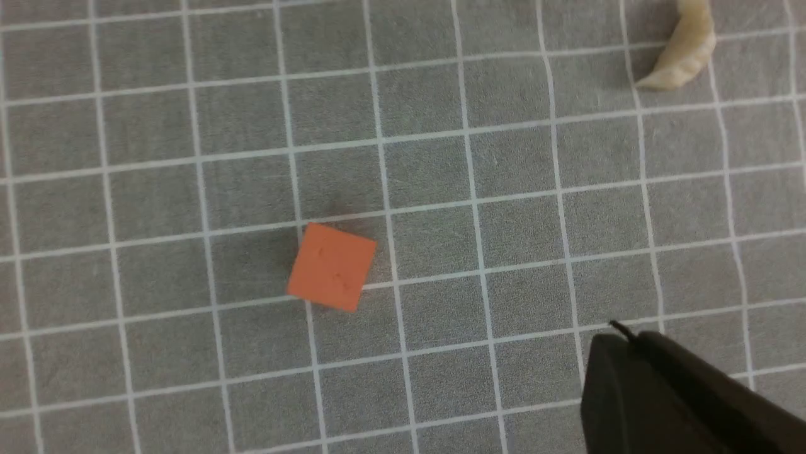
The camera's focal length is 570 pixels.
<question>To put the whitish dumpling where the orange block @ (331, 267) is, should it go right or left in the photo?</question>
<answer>left</answer>
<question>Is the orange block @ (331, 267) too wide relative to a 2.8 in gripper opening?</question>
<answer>No.</answer>
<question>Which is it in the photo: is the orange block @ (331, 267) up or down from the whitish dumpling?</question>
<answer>down</answer>
